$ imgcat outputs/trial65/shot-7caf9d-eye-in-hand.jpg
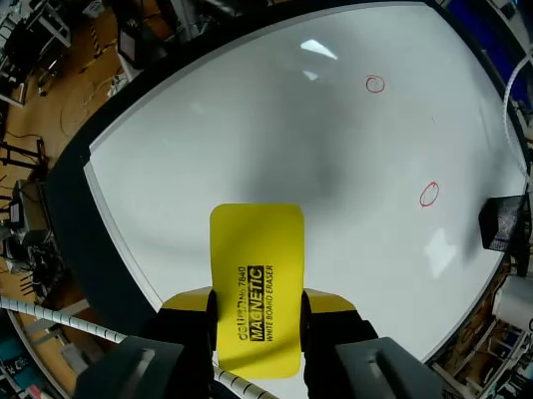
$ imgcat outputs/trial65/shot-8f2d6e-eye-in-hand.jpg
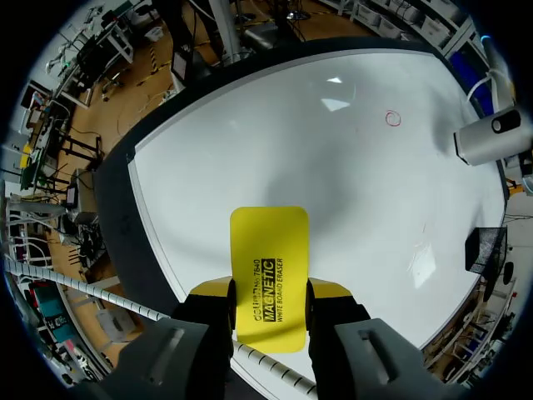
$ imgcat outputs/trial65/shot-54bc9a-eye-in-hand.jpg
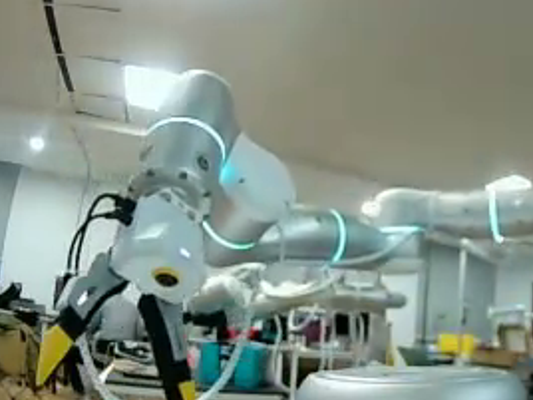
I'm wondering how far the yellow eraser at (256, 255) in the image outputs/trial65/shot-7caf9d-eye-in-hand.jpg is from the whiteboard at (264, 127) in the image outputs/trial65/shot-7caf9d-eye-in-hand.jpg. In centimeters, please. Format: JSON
{"estimate_cm": 15.9}
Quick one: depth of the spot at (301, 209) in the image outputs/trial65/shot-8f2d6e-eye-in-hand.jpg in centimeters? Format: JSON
{"estimate_cm": 9.7}
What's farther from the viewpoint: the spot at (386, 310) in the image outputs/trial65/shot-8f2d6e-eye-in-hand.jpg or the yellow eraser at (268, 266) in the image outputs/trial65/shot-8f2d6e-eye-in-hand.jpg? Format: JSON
{"estimate": "spot at (386, 310) in the image outputs/trial65/shot-8f2d6e-eye-in-hand.jpg"}
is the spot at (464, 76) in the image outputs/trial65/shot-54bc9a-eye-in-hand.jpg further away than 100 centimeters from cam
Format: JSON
{"estimate": true}
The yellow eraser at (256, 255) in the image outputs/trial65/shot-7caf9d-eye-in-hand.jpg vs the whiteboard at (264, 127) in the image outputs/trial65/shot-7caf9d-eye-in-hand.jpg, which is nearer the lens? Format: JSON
{"estimate": "yellow eraser"}
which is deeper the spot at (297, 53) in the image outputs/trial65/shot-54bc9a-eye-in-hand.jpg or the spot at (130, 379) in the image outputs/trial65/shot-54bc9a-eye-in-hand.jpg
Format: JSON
{"estimate": "spot at (297, 53) in the image outputs/trial65/shot-54bc9a-eye-in-hand.jpg"}
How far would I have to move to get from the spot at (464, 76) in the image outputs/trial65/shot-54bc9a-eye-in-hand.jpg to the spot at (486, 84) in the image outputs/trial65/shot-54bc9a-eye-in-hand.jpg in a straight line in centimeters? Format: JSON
{"estimate_cm": 16.8}
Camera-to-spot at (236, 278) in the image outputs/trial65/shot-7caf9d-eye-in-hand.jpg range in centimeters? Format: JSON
{"estimate_cm": 9.3}
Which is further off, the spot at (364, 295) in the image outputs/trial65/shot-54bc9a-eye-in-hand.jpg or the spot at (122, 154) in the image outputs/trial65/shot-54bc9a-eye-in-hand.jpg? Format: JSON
{"estimate": "spot at (122, 154) in the image outputs/trial65/shot-54bc9a-eye-in-hand.jpg"}
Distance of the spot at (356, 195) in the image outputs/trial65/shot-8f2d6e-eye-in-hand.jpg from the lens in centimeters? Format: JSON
{"estimate_cm": 18.7}
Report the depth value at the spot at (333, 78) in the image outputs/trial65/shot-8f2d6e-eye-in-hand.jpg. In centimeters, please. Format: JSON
{"estimate_cm": 20.1}
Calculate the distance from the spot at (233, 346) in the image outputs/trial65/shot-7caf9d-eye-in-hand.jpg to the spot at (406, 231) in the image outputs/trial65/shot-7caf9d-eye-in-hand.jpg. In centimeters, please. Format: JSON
{"estimate_cm": 22.7}
